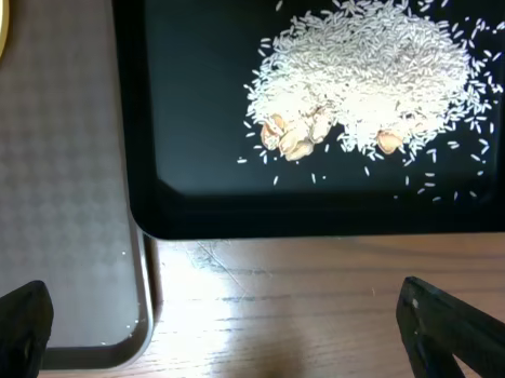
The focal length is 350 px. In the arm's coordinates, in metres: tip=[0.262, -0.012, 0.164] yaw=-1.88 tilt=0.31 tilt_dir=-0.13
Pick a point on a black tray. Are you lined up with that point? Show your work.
Black tray: pixel (190, 31)
Where the gripper would land: (231, 200)
Error right in the picture ≈ -0.032 m
Error up in the picture ≈ 0.122 m
Picture right, in the arm's axes = (cos(yaw), sin(yaw)) = (cos(-1.88), sin(-1.88)) = (-0.304, -0.953)
Picture up, in the arm's axes = (-sin(yaw), cos(yaw)) = (0.953, -0.304)
Move = error right × picture right + error up × picture up = -0.032 × (-0.304, -0.953) + 0.122 × (0.953, -0.304) = (0.126, -0.007) m
Goal = tip + move = (0.262, -0.012) + (0.126, -0.007) = (0.388, -0.019) m
Distance to move = √(0.126² + (-0.007)²) = 0.126 m
Lined up (within 0.02 m)? 0.126 ≥ 0.02, so no
